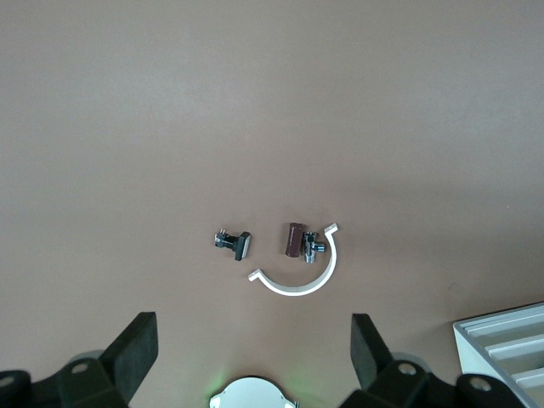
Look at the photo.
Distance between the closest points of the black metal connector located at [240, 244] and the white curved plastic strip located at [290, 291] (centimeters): 3.6
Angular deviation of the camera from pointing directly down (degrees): 13
